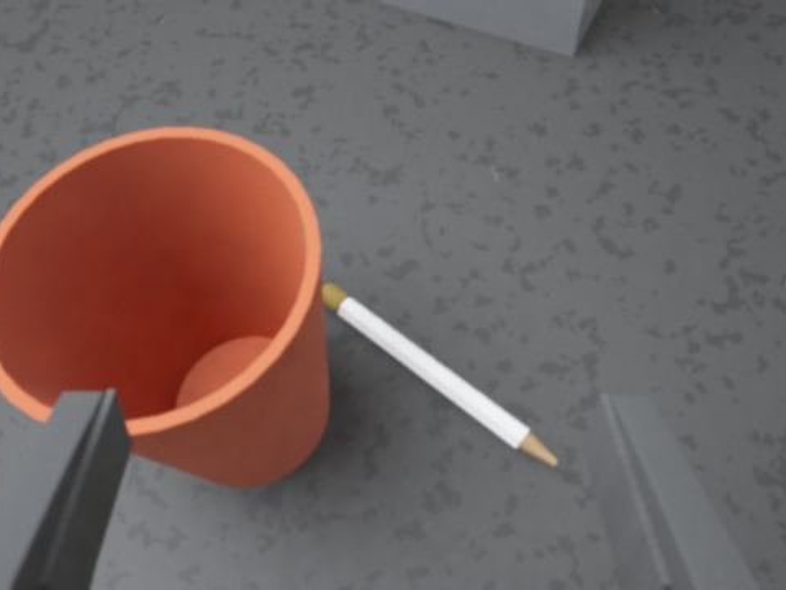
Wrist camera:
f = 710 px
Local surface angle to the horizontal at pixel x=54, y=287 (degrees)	83
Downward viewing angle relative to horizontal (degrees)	62
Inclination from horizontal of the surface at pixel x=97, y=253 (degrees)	83
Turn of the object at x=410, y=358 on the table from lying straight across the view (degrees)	40
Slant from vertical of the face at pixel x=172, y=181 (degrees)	7
